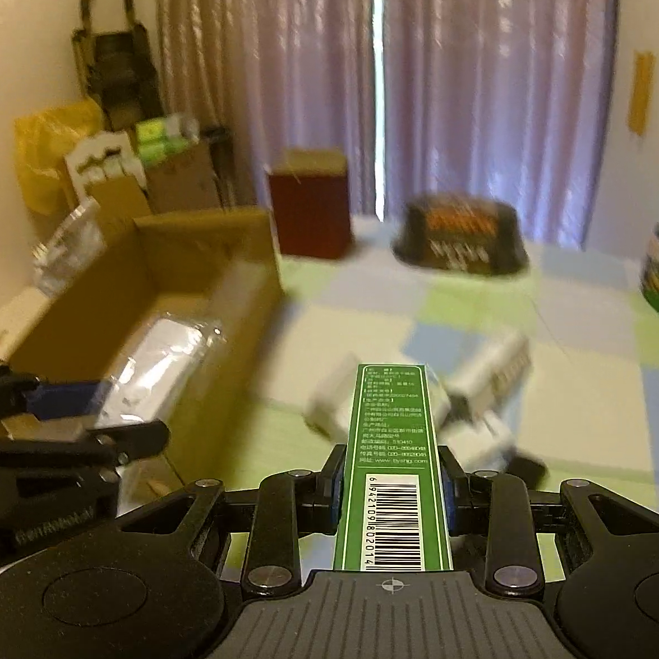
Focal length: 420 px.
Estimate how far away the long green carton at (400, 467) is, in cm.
11.3
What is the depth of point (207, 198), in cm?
133.9
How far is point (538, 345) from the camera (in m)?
0.486
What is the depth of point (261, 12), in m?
1.161
